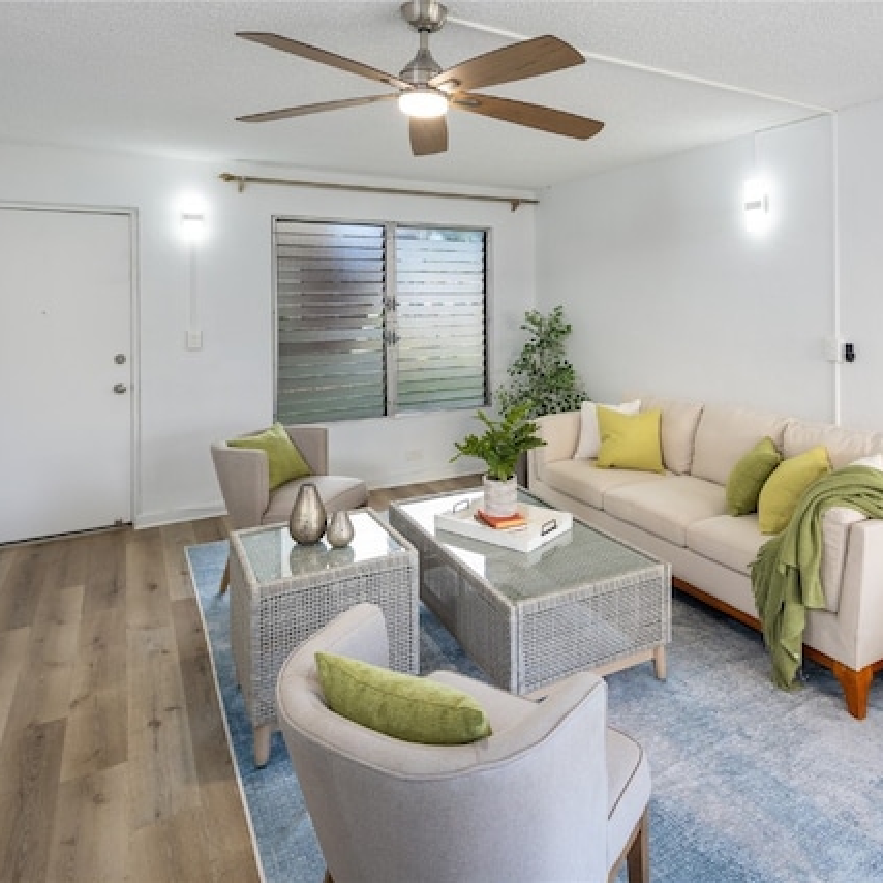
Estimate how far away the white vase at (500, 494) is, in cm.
297.5
